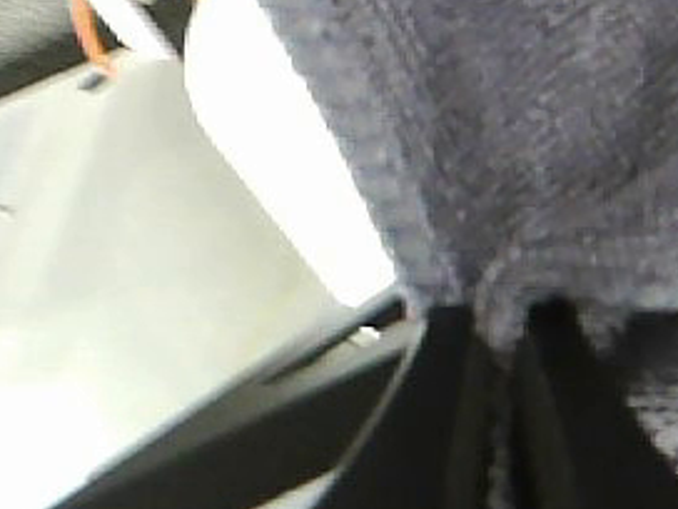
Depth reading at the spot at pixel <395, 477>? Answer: 0.089 m
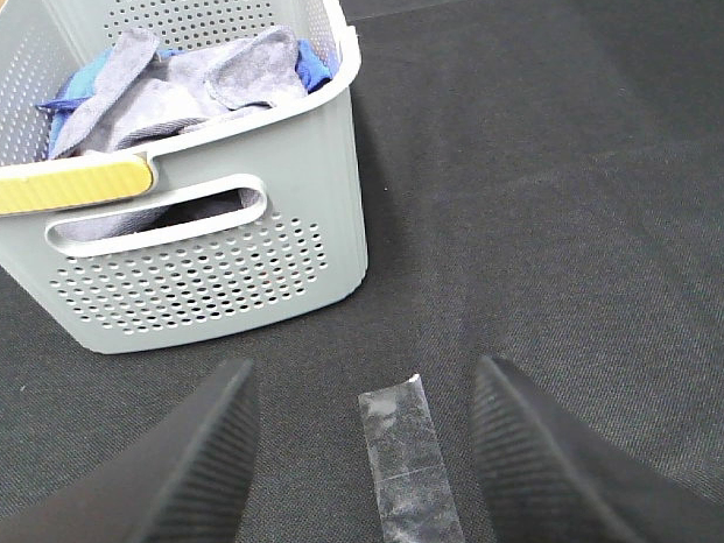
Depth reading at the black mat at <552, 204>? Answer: 0.488 m
